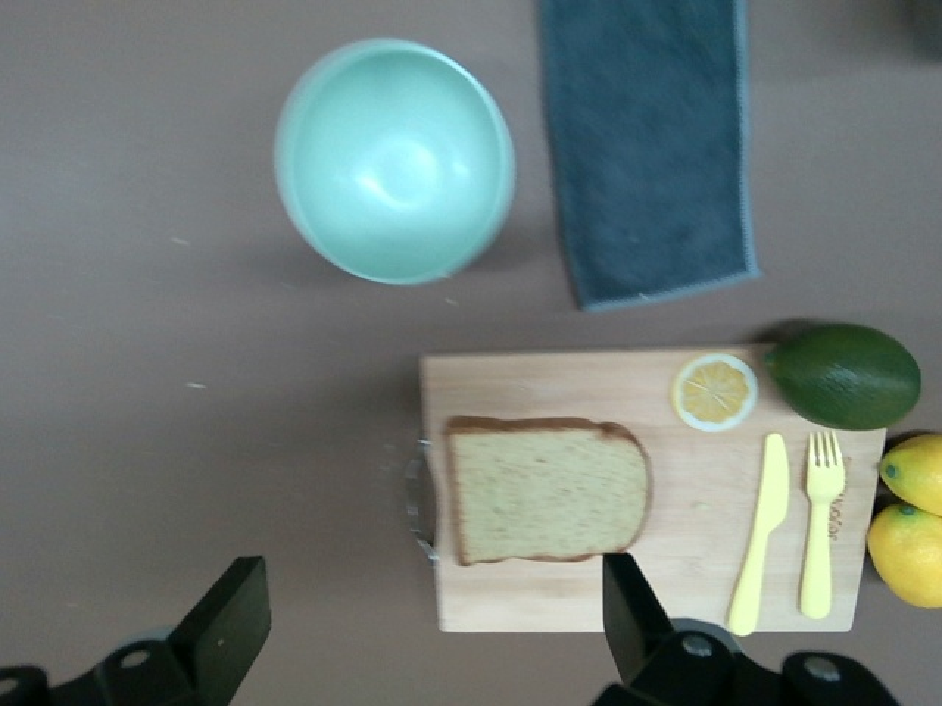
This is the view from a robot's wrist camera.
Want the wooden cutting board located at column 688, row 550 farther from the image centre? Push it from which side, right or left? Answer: left
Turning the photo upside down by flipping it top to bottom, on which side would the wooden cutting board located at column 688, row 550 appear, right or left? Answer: right
